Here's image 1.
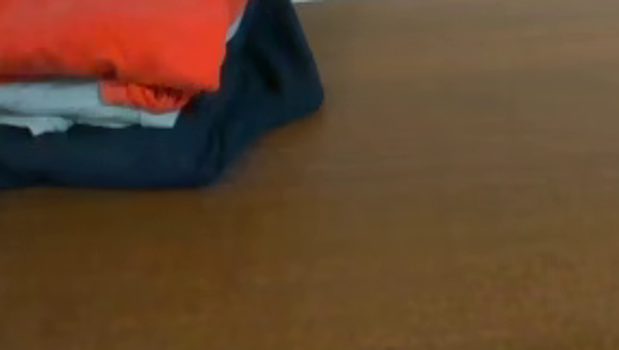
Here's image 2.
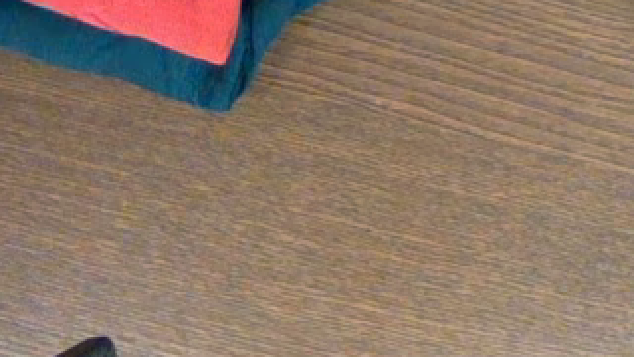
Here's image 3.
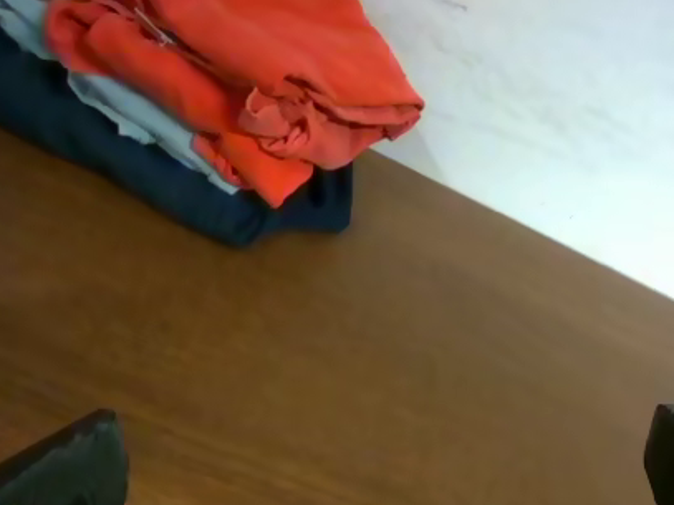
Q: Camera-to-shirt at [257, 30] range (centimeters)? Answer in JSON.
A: {"answer_cm": 32.1}
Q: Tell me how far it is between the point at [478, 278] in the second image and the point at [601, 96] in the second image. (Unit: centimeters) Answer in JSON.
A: {"answer_cm": 8.9}
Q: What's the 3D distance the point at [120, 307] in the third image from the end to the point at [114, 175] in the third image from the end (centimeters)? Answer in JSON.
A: {"answer_cm": 9.0}
